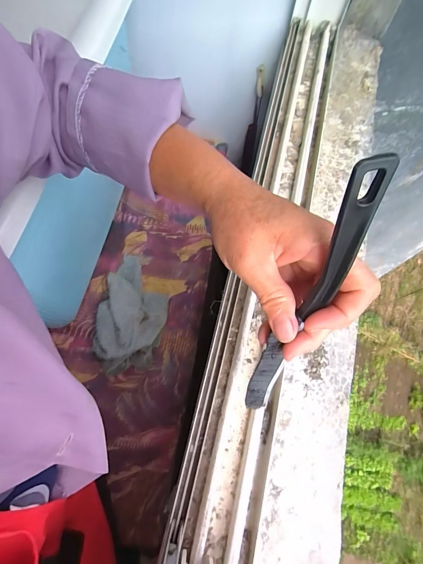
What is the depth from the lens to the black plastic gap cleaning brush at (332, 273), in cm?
19.9
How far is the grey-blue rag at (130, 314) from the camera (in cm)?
59.7
